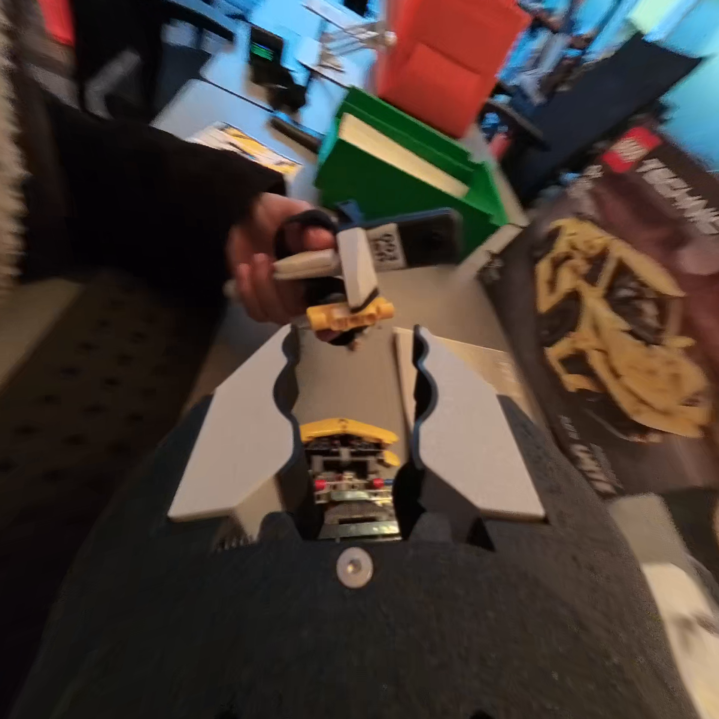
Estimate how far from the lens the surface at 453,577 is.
Roughly 1.9 inches.
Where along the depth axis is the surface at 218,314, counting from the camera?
Roughly 11.4 inches.
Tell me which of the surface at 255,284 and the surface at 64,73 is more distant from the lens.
The surface at 64,73.
